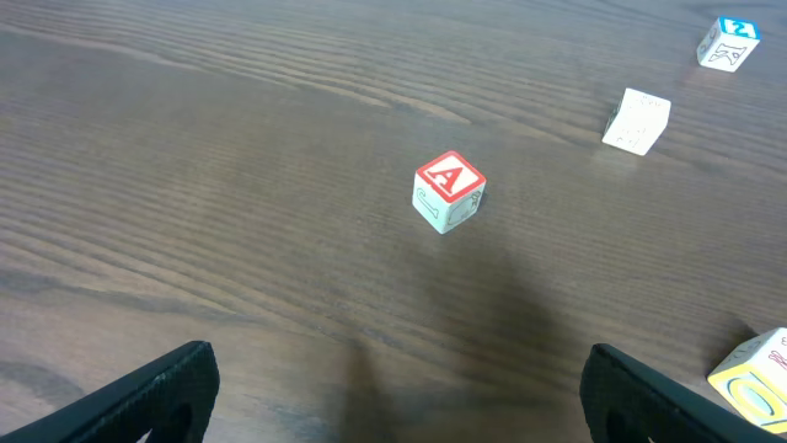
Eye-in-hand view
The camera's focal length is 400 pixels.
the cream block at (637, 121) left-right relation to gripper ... Right
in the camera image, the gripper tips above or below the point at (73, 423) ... Above
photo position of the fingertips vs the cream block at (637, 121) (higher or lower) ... Lower
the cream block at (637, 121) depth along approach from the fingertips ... 0.196 metres
